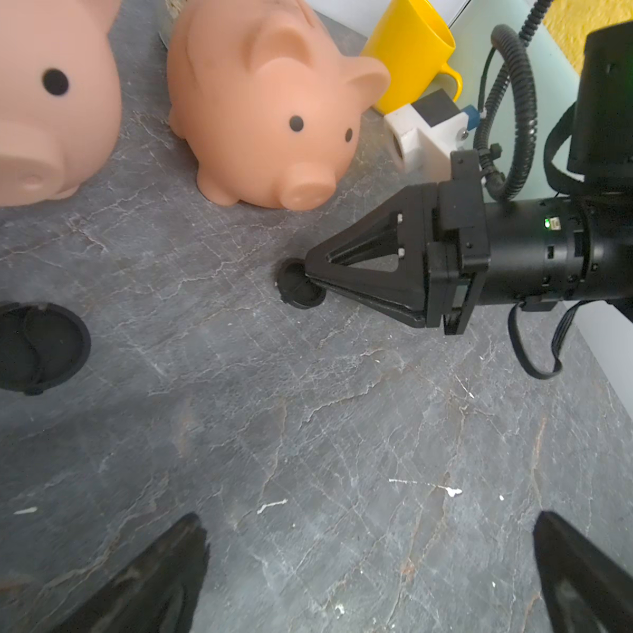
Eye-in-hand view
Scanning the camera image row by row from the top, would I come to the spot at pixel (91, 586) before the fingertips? No.
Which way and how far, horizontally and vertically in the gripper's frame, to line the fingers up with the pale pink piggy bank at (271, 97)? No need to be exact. 5 cm to the left, then 10 cm up.
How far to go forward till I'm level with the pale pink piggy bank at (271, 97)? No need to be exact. ~14 cm.
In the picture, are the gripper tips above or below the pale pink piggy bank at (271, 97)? Below.
